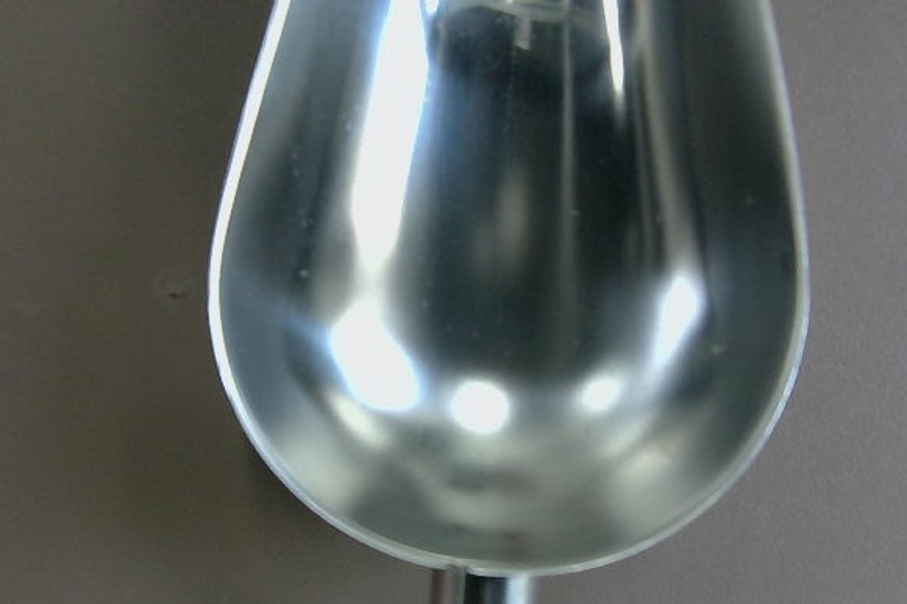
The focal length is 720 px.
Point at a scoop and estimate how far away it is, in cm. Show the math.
Position in the image: (509, 261)
Endpoints: (220, 373), (795, 373)
Span in pixels = 795 - 220 = 575 px
Real span ≈ 11.3 cm
Distance = focal length · real span / span in pixels = 720 · 11.3 / 575 = 14.1 cm
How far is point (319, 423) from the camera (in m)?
0.143
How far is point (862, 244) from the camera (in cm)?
15.4
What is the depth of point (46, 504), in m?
0.164
